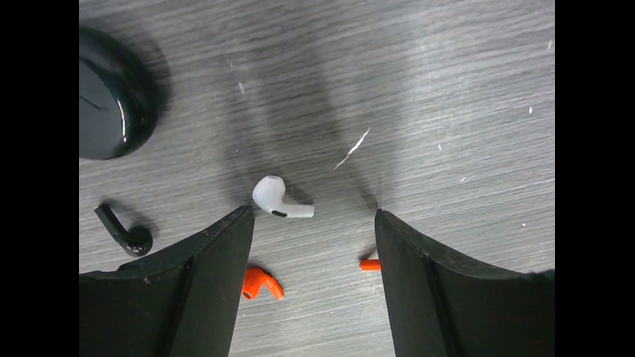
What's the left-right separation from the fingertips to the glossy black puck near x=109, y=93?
Left by 2.7 inches

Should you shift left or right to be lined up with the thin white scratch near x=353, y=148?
Right

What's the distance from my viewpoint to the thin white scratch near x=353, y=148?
Approximately 5.3 inches

